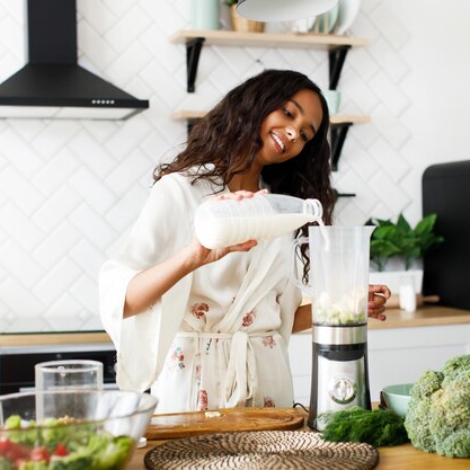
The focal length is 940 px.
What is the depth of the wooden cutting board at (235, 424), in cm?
182.3
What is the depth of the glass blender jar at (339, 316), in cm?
177.6
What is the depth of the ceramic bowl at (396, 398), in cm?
181.3
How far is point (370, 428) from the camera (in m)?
1.661
